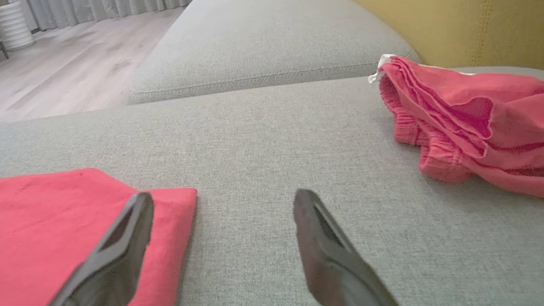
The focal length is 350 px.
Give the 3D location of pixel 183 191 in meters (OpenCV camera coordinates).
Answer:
(-0.064, 0.028, 0.246)

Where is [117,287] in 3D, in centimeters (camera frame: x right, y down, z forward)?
(-3.5, 3.1, 7.4)

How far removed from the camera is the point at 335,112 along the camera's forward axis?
0.36 metres

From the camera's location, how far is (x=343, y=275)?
0.08m

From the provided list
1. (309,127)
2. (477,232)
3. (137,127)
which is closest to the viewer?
(477,232)

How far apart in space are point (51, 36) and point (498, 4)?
367.8 centimetres

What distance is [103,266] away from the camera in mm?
73

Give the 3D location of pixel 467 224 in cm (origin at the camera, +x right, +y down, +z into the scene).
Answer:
(11.8, 4.4, 22.9)

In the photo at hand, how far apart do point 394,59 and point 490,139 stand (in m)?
0.12

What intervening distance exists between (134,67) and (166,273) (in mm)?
1955

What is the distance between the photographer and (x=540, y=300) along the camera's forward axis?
0.615 feet

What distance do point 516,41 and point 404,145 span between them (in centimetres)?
37.7

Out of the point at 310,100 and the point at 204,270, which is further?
the point at 310,100

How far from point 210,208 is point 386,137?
164 millimetres

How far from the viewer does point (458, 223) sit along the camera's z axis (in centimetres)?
23.0

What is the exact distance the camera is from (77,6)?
11.287ft

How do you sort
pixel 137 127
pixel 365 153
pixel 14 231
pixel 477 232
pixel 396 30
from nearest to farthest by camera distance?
1. pixel 14 231
2. pixel 477 232
3. pixel 365 153
4. pixel 137 127
5. pixel 396 30

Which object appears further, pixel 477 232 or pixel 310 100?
pixel 310 100

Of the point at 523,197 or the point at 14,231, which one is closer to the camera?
the point at 14,231

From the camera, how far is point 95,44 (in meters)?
2.56

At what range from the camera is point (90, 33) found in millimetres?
2930

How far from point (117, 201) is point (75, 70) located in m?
2.17

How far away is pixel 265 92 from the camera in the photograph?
0.44m
